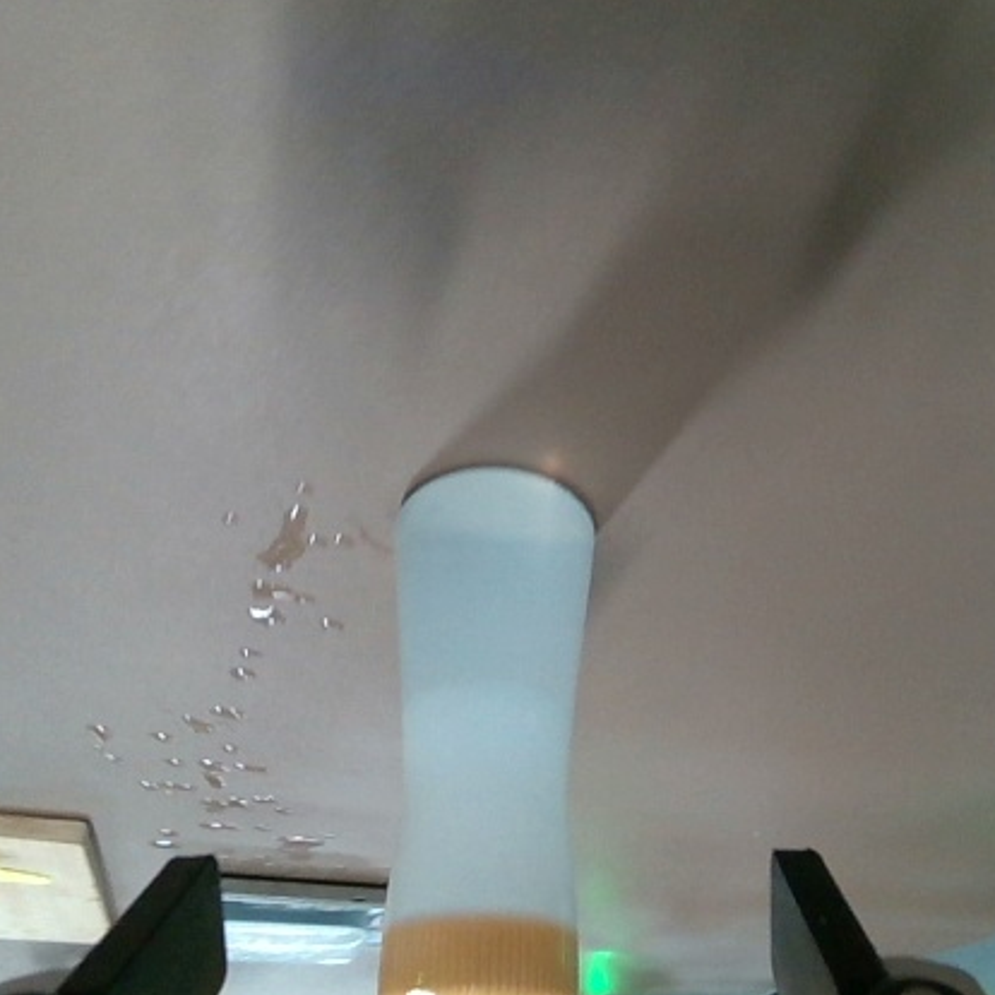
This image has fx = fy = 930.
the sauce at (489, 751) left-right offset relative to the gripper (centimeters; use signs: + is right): -0.8
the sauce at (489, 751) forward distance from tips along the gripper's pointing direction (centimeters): 9.6
